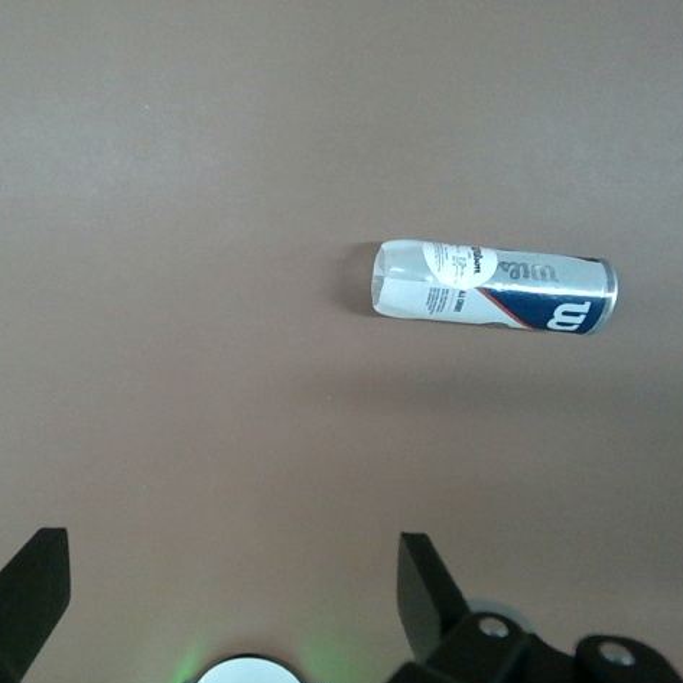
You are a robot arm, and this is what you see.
- For alignment with the can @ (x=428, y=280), would you move the gripper left or right? Tell me briefly.
- Measured against the claw, the can lies right.
- how much further forward from the jaw tips to the can
(in inches) Use a full sentence.
- For the fingertips to be even with the can, the arm must advance 14.0 inches.
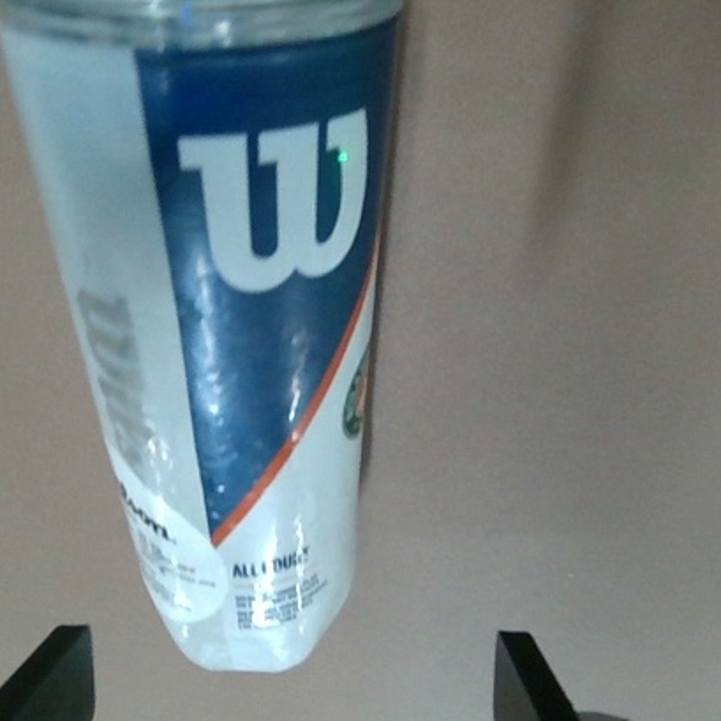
- For alignment with the can, would you move the gripper left or right? Tell me briefly.
- Measured against the claw, the can lies left.
